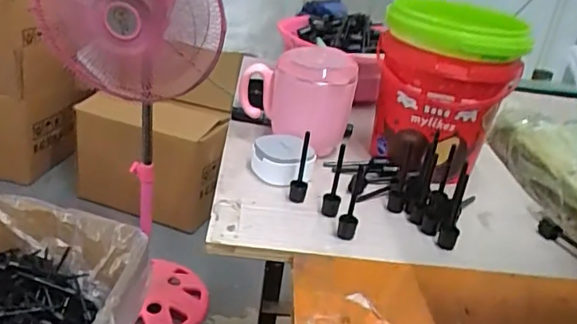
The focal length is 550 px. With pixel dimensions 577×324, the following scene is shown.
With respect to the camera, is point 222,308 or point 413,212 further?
point 222,308

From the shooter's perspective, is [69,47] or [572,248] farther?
[69,47]

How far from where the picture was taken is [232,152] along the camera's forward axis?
21.12 inches

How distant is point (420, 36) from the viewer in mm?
485

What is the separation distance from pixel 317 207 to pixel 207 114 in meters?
1.206

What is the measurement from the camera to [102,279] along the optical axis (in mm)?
840

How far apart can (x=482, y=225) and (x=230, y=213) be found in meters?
0.223

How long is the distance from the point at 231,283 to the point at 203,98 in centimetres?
52.9

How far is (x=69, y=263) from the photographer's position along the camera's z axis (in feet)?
2.847

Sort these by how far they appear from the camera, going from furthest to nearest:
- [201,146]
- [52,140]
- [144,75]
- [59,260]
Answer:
[52,140] > [201,146] > [144,75] > [59,260]

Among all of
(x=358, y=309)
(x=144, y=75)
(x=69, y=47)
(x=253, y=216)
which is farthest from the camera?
(x=69, y=47)

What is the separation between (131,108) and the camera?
141.3 cm

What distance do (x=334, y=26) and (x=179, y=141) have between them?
3.040ft

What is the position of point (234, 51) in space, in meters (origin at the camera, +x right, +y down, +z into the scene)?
(-0.157, -0.319, 1.587)

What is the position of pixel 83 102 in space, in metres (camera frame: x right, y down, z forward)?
(-0.583, -0.170, 1.563)

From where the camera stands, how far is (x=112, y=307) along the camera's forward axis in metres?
0.686

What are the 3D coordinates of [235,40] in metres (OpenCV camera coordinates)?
(-0.147, -0.338, 1.534)

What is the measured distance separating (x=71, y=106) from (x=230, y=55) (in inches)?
19.21

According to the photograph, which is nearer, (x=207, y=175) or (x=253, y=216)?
(x=253, y=216)

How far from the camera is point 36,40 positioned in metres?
1.555

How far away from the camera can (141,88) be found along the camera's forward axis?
1030 mm

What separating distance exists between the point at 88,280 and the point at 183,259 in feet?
2.284

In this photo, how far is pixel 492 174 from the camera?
564 mm
